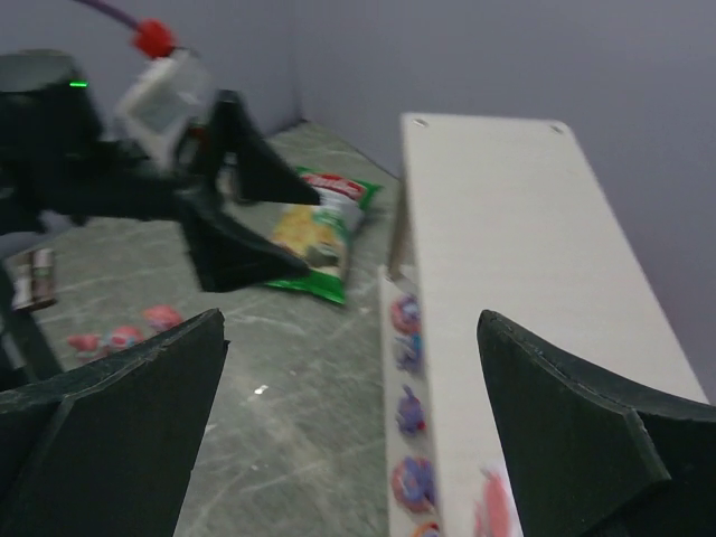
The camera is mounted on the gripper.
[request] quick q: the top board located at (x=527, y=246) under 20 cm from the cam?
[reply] nope
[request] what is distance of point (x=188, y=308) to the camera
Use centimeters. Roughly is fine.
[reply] It's 74 cm away.
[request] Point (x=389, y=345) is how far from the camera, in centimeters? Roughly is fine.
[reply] 64 cm from the camera.
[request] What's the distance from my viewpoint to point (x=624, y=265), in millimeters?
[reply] 379 mm.
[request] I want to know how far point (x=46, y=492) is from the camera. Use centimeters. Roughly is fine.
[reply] Approximately 7 cm.
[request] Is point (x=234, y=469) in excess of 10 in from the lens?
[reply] yep
